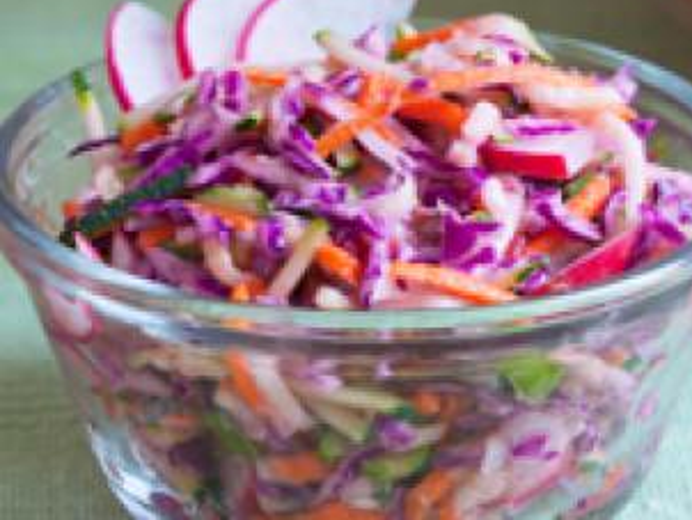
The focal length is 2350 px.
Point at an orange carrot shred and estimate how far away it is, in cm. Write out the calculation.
Position in the image: (452, 282)
Edges: (392, 266), (516, 298)
Span in pixels = √((516 - 392)² + (298 - 266)²) = 128 px
Physical span ≈ 1.6 cm
Distance from the camera = focal length × physical span / span in pixels = 2350 × 1.6 / 128 = 29.4 cm
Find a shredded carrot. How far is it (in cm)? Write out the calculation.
Position in the image: (505, 79)
Edges: (413, 97), (596, 81)
Span in pixels = √((596 - 413)² + (97 - 81)²) = 184 px
Physical span ≈ 2.5 cm
Distance from the camera = focal length × physical span / span in pixels = 2350 × 2.5 / 184 = 31.9 cm
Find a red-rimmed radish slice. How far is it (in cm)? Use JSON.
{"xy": [324, 12], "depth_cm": 38.7}
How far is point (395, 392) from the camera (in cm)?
29.0
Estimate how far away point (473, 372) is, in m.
0.29
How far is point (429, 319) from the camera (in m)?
0.28
